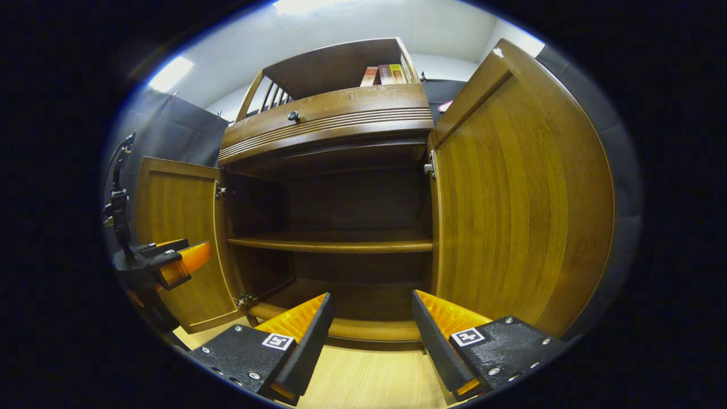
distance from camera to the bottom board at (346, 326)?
Approximately 42.8 cm.
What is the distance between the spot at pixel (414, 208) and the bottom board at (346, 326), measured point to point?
Somewhere around 54.1 cm.
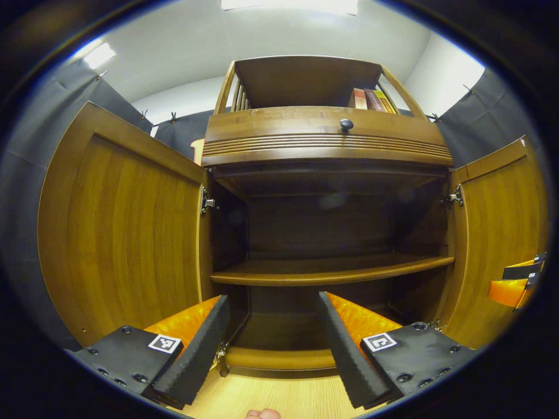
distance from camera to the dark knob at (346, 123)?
Approximately 30.1 cm.
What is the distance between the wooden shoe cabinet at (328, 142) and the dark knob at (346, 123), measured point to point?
Somewhere around 5.9 cm.
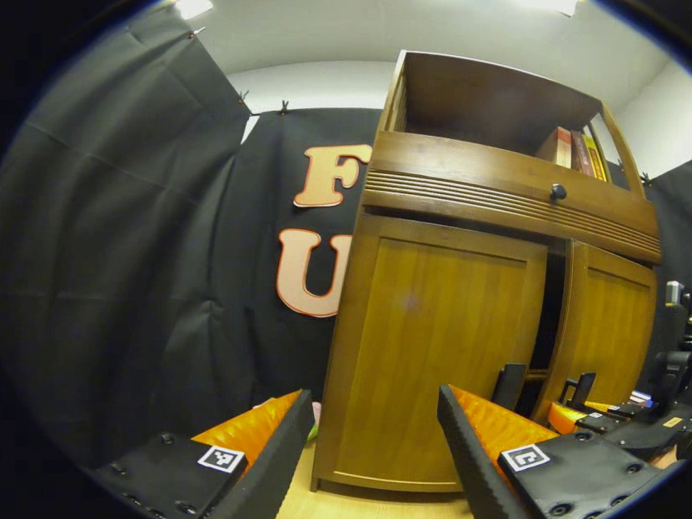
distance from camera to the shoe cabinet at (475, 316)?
Approximately 31.9 cm.
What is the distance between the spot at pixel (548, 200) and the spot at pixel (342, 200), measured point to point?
Somewhere around 69.8 cm.
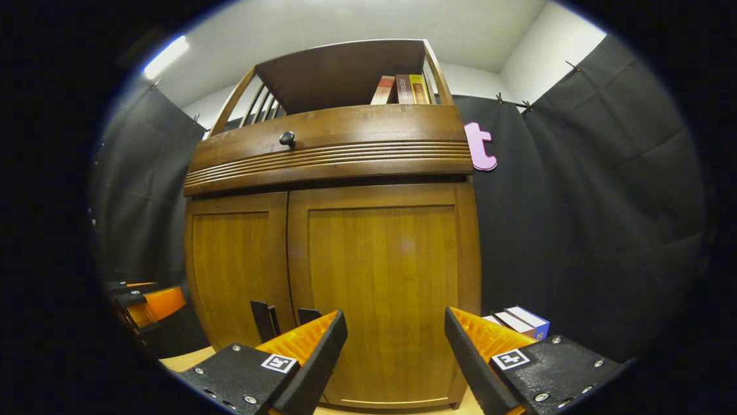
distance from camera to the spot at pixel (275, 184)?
Approximately 31.7 cm.
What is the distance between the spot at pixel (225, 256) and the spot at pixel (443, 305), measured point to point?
Somewhere around 37.8 cm.
